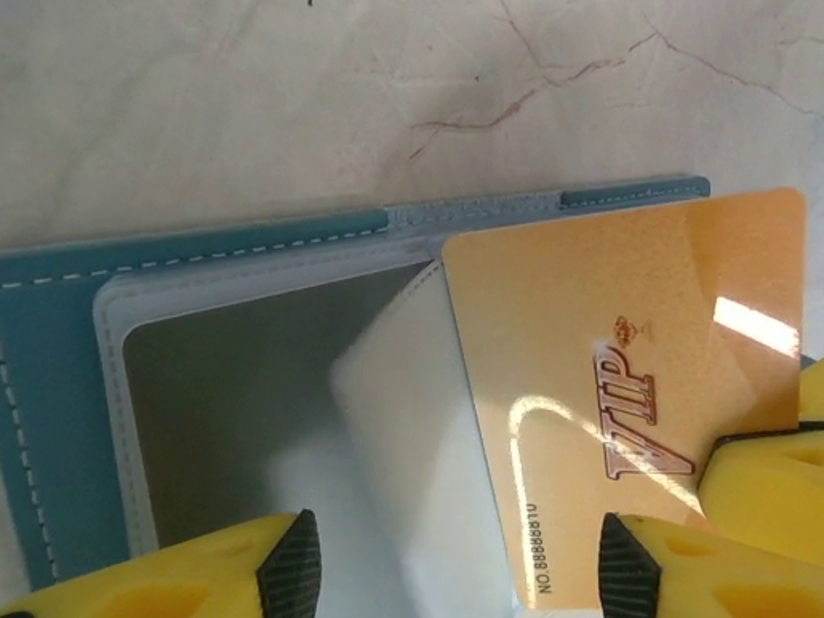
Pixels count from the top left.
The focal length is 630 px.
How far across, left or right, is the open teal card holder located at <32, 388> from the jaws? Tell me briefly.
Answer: 55 millimetres to the left, more or less.
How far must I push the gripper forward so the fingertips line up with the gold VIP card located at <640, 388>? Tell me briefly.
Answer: 22 millimetres in the pointing direction.
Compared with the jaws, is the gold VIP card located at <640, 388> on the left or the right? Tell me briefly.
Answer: Right, as far as I can tell.
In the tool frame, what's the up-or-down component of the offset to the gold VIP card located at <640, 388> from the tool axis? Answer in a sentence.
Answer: Go 14 millimetres up.
